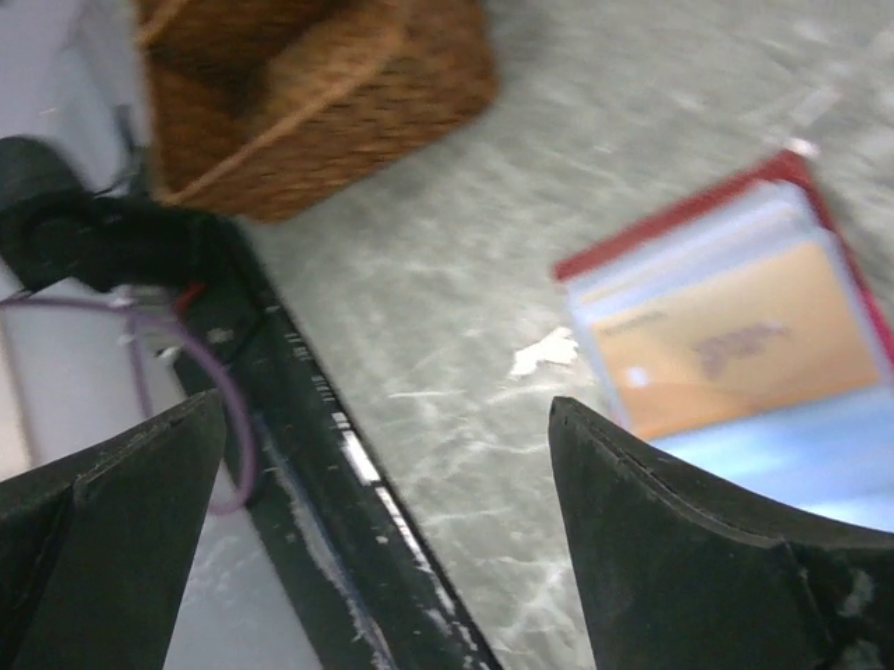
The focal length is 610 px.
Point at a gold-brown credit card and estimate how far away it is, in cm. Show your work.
Location: (742, 345)
Endpoints: (709, 278), (758, 412)
Apparent size = √((758 - 709)² + (412 - 278)²) = 143 px
Actual size ≈ 5.3 cm
Distance from the camera = focal length · actual size / apparent size = 610 · 5.3 / 143 = 22.6 cm
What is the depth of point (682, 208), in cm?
24.8
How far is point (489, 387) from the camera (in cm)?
31.0
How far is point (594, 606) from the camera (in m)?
0.113
